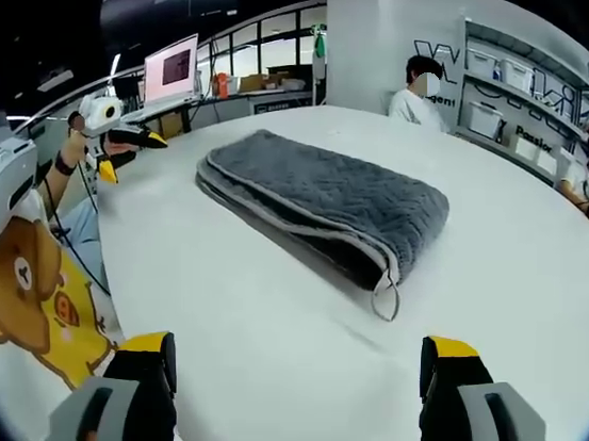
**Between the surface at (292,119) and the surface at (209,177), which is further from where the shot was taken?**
The surface at (292,119) is further away.

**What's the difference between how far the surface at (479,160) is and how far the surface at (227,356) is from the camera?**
About 38.9cm.

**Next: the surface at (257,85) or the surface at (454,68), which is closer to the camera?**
That's the surface at (454,68).

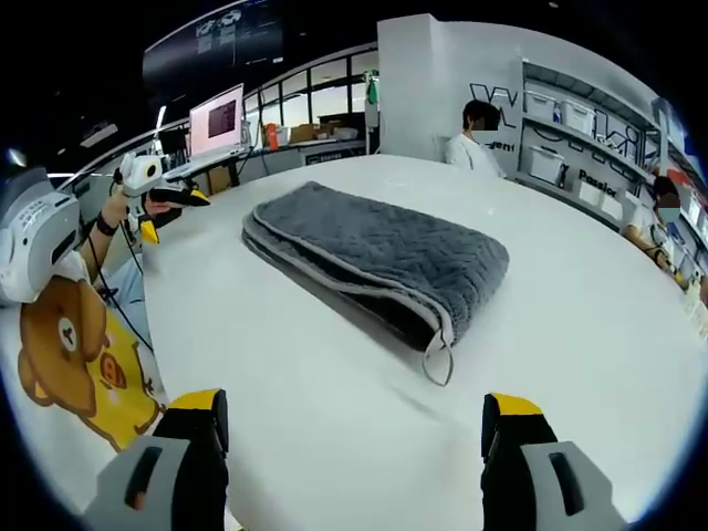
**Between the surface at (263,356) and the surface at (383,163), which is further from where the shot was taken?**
The surface at (383,163) is further away.

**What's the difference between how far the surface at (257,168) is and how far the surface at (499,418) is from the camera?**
About 167.7cm.

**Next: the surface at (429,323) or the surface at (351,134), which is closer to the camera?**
That's the surface at (429,323).

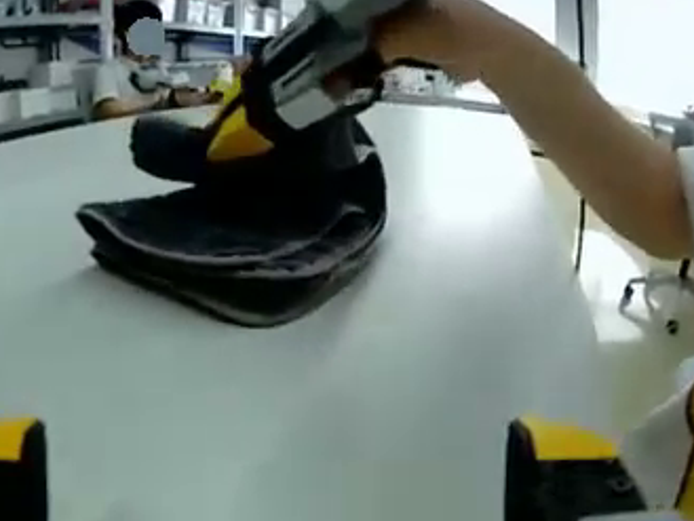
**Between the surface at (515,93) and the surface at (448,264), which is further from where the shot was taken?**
The surface at (448,264) is further away.

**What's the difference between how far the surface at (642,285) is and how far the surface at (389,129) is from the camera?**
About 112.7cm.

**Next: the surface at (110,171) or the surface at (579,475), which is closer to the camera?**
That's the surface at (579,475).

